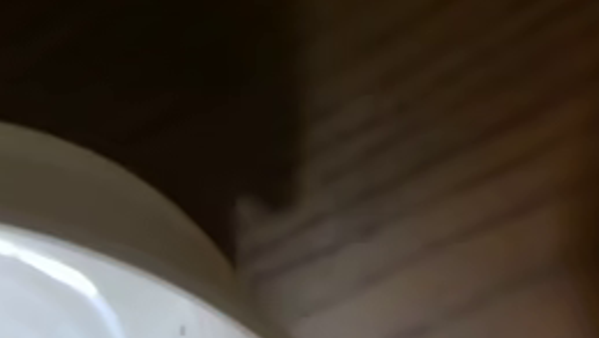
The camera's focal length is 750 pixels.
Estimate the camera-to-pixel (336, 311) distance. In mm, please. 128 mm.
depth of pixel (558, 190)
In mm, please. 127 mm.
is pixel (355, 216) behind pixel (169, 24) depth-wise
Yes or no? Yes.
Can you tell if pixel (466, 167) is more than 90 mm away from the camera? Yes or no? Yes.
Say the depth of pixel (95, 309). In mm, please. 114 mm.
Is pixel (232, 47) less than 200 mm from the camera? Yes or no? Yes.
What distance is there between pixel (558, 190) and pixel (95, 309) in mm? 74 mm.
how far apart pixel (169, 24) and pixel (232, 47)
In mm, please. 9 mm.
